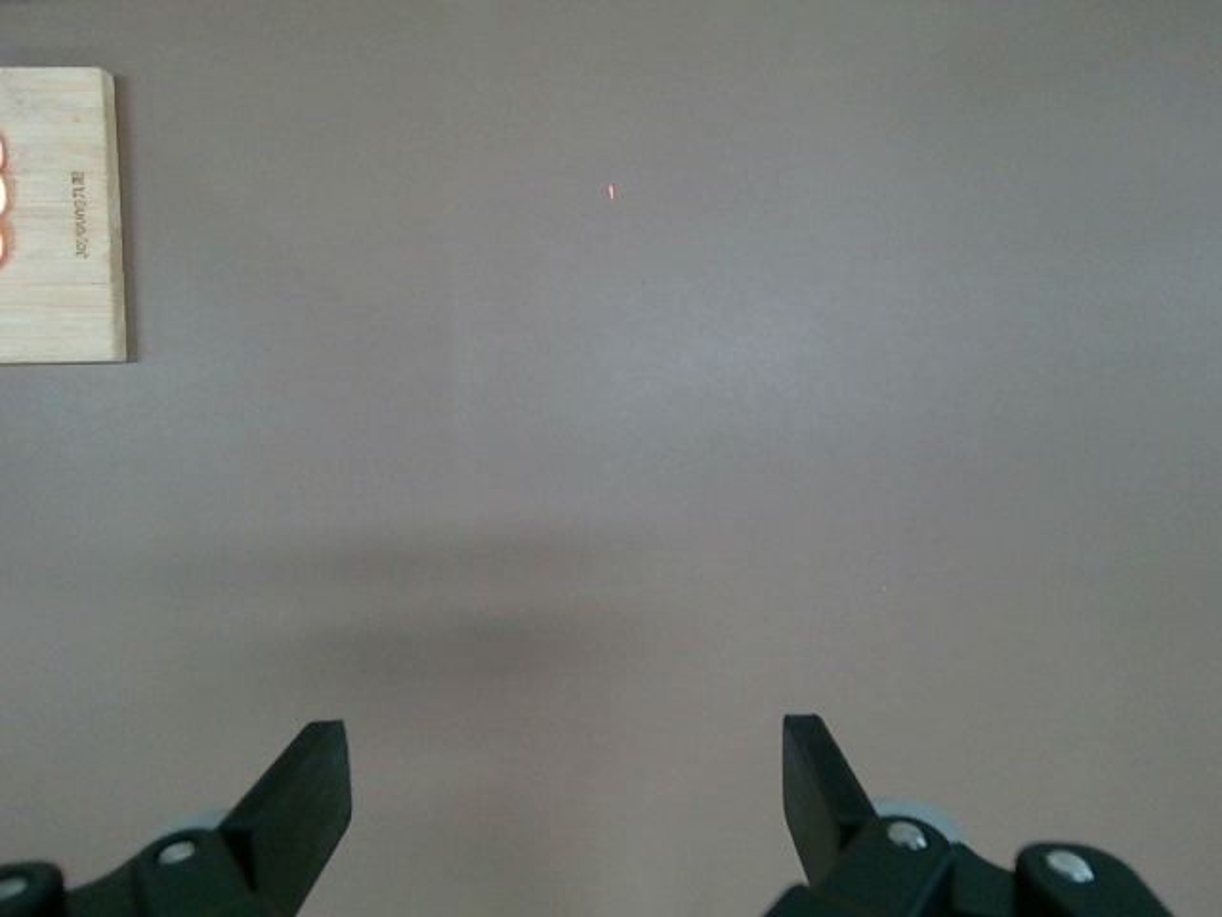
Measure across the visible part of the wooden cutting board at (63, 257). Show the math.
True size: about 23.7 cm
Edge pixels: (63, 69), (63, 362)
Size in the image = 362 - 69 = 293 px
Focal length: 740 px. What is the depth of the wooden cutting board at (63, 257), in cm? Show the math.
Distance from the camera = focal length * true size / size in the image = 740 * 23.7 / 293 = 59.9 cm
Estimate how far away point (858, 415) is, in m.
0.63
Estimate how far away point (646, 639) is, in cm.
64.2
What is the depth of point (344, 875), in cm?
65.2
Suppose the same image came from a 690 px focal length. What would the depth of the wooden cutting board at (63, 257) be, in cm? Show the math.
Distance from the camera = focal length * true size / size in the image = 690 * 23.7 / 293 = 55.8 cm
